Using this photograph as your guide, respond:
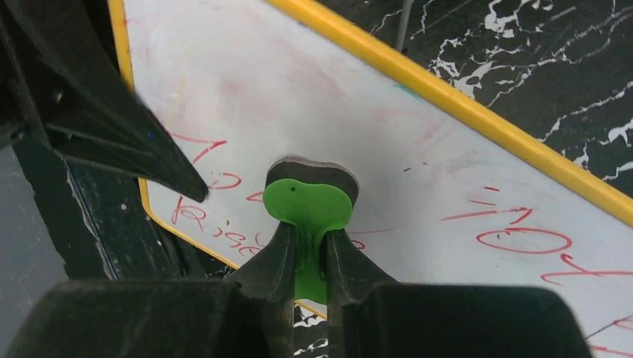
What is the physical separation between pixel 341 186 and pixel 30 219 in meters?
0.39

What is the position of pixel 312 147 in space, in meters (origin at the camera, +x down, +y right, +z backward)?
(-0.014, -0.002, -0.126)

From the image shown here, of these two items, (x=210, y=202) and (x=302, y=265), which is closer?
(x=302, y=265)

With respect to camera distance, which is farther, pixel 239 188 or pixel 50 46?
pixel 239 188

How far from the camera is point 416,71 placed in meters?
0.09

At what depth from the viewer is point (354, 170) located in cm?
12.5

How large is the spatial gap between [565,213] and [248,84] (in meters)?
0.12

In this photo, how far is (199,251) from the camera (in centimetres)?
30.7

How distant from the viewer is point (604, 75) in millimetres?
230

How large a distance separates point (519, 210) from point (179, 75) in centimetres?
13.9

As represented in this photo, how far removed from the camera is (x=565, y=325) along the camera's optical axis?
0.105ft

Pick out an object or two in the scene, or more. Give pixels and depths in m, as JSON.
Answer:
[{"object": "small green eraser", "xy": [307, 203], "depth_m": 0.122}]

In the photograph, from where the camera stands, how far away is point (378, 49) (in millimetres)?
91

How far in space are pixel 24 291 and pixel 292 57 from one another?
1.423 feet

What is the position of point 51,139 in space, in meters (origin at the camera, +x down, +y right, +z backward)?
(-0.021, -0.129, -0.155)

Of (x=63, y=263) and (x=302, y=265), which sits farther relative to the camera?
(x=63, y=263)

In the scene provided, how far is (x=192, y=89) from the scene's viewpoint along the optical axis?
12.9cm

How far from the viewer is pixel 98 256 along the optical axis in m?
0.33
